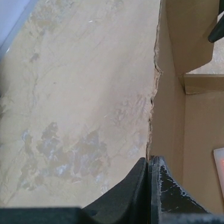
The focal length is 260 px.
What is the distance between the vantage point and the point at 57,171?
48.1 cm

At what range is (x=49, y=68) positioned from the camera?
1.806 ft

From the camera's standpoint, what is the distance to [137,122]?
457mm

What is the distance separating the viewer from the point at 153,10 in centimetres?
51.3

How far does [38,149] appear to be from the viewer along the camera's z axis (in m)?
0.506

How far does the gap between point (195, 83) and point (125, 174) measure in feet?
0.625

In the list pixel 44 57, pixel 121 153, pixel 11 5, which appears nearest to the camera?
pixel 121 153

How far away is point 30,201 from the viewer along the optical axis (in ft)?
1.581

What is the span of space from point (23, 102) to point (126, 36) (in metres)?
0.238

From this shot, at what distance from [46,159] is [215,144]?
29.9cm

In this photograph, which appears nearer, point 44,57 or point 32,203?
point 32,203

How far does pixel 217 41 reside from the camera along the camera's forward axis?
45.0 centimetres

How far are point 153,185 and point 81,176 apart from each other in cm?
37.8

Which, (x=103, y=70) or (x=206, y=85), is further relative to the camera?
(x=103, y=70)

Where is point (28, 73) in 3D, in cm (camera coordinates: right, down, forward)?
(-16.2, -7.7, 56.3)

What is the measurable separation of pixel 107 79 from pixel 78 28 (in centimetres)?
13.7

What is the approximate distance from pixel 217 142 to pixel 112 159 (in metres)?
0.179

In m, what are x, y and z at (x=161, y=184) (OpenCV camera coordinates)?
(0.019, 0.028, 0.097)

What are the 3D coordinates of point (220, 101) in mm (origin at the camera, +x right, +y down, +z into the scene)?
(184, -18, 417)

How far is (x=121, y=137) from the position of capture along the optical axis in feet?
1.507

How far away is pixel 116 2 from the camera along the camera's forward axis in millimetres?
546

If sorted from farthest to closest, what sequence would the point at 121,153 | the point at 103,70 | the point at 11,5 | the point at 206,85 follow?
the point at 11,5
the point at 103,70
the point at 121,153
the point at 206,85

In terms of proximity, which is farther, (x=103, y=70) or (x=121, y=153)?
(x=103, y=70)
